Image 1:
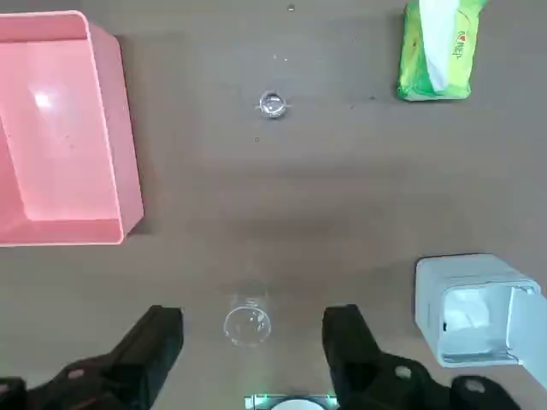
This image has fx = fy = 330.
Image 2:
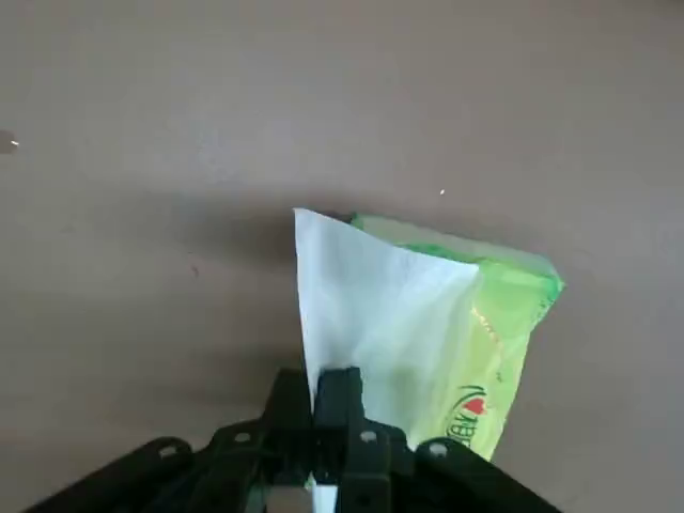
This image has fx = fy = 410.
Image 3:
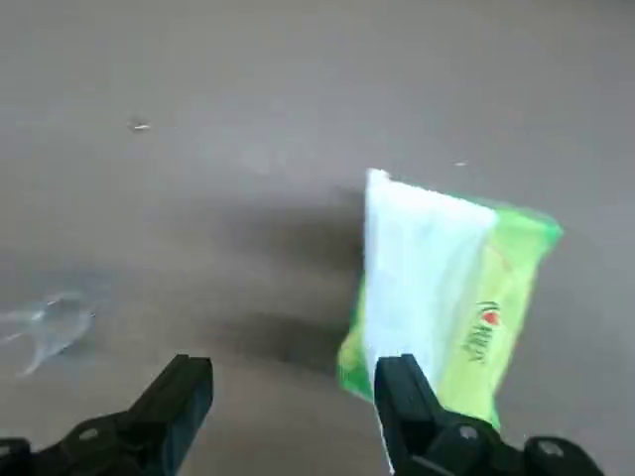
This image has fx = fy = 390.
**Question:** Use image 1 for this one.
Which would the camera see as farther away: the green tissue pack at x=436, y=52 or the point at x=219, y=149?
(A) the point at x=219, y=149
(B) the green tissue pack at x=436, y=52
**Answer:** (A) the point at x=219, y=149

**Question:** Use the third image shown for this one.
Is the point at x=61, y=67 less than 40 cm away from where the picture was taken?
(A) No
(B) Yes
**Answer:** (B) Yes

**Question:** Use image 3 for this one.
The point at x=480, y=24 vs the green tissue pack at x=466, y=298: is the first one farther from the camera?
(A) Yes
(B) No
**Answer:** (A) Yes

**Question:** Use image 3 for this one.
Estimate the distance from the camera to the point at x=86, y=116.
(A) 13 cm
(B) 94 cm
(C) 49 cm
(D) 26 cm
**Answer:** (D) 26 cm

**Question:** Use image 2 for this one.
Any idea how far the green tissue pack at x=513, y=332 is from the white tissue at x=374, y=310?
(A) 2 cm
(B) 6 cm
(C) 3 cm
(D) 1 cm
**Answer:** (B) 6 cm

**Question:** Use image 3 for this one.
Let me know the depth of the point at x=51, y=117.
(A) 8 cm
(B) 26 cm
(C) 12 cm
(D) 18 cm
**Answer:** (B) 26 cm

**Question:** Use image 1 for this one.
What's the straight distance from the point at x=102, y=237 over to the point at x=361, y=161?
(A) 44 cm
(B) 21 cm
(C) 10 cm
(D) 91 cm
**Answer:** (A) 44 cm

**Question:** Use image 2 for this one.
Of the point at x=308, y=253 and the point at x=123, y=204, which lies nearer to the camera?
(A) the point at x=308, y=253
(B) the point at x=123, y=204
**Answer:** (A) the point at x=308, y=253

